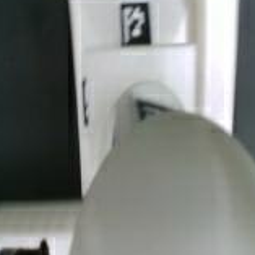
the surface at (101, 124) depth value = 13.4 centimeters
line length the surface at (64, 249) to the surface at (65, 78) = 6.9 centimeters
the surface at (127, 106) depth from viewpoint = 11.8 centimeters
farthest of the surface at (64, 249) and the surface at (112, 132) = the surface at (64, 249)
camera depth of the surface at (194, 60) = 13.0 centimeters
the surface at (65, 78) depth estimate = 19.3 centimeters
the surface at (254, 62) range from camera = 19.4 centimeters
